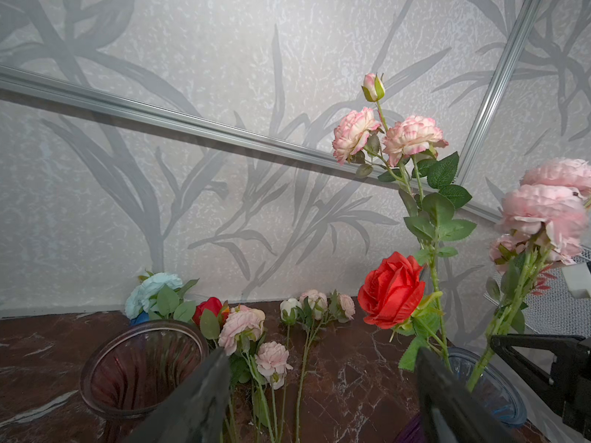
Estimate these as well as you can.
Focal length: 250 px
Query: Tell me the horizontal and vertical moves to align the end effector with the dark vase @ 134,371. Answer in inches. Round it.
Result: left by 8 inches; down by 6 inches
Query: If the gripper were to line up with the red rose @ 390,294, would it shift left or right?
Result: right
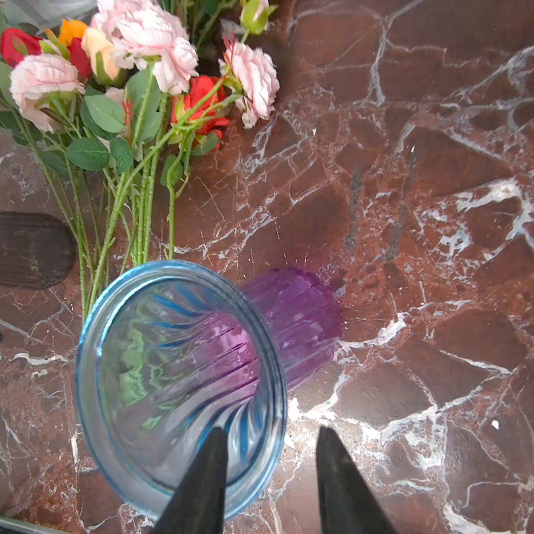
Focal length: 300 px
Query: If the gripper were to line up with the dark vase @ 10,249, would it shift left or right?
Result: left
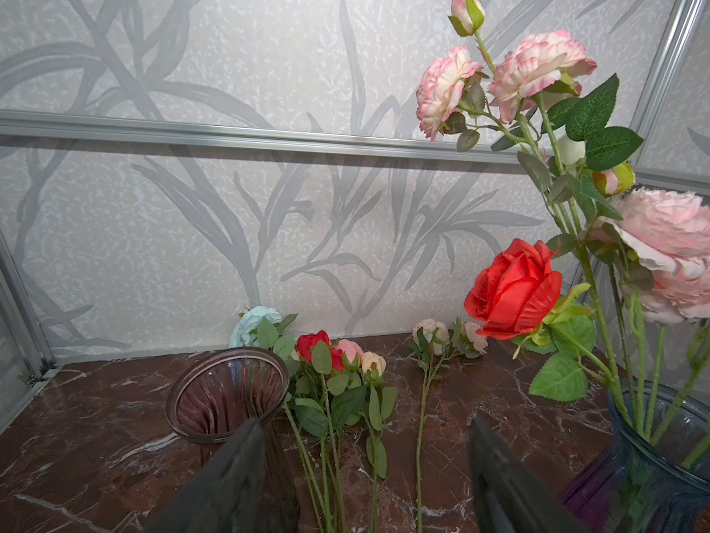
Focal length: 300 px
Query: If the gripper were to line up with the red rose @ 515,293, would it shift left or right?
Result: right
